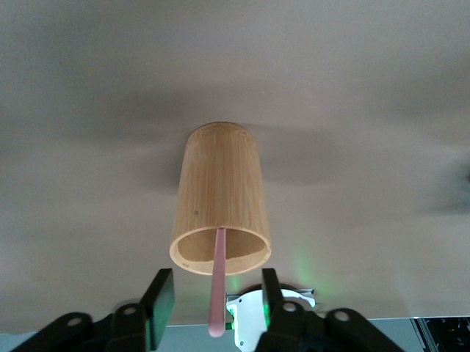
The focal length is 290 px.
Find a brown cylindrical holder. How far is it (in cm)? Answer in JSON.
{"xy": [220, 201], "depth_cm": 22.4}
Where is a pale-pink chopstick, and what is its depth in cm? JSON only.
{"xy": [217, 283], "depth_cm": 15.0}
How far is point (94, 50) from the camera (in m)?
0.232
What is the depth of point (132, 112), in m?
0.276
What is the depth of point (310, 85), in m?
0.259
